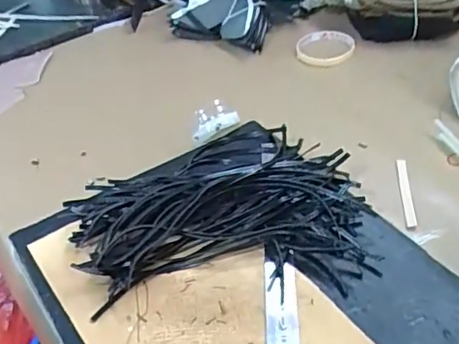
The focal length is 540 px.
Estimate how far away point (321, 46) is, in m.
0.771
